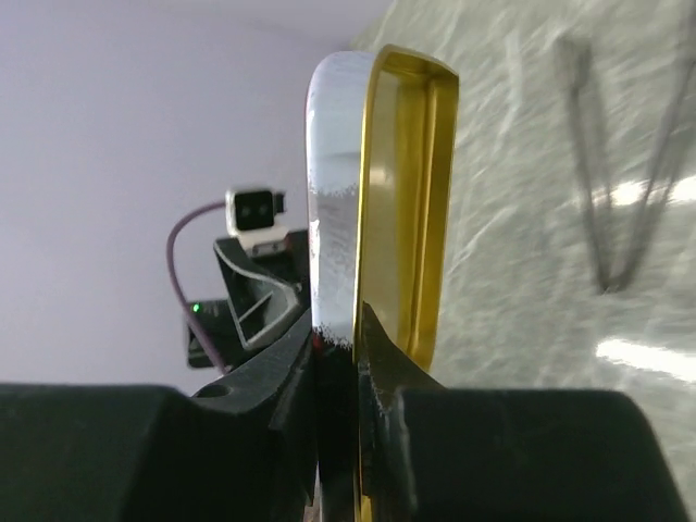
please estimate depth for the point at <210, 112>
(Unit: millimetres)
In this image, the depth of the point at <210, 112> is roughly 835 millimetres.
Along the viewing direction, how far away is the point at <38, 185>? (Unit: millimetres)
The distance between the lens and the point at <38, 185> is 710 millimetres.
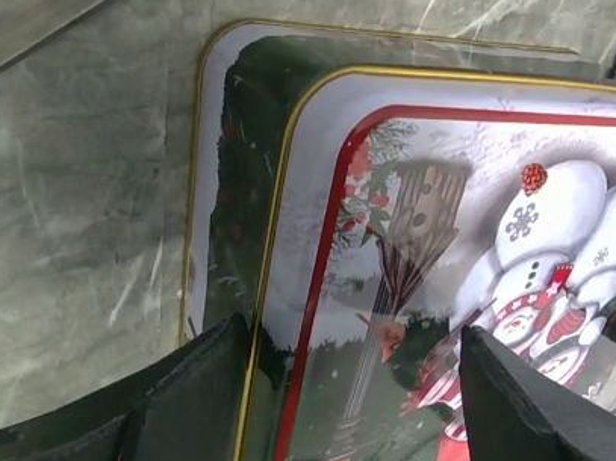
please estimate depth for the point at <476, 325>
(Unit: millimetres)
In this image, the depth of the point at <476, 325> is roughly 148 millimetres.
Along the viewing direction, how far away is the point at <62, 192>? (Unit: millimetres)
The distance between the lens and the point at <62, 192> is 153 millimetres.
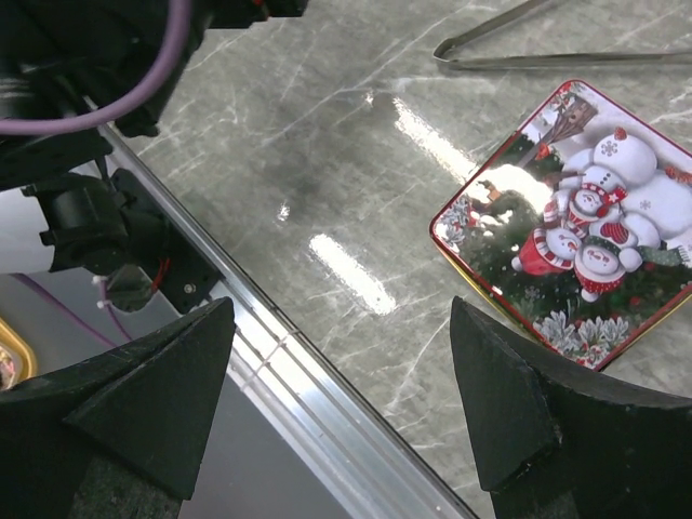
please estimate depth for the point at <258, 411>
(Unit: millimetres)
In this image, the depth of the point at <258, 411> is roughly 467 millimetres.
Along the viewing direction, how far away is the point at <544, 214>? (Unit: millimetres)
The distance between the lens and the point at <544, 214> is 327 millimetres.
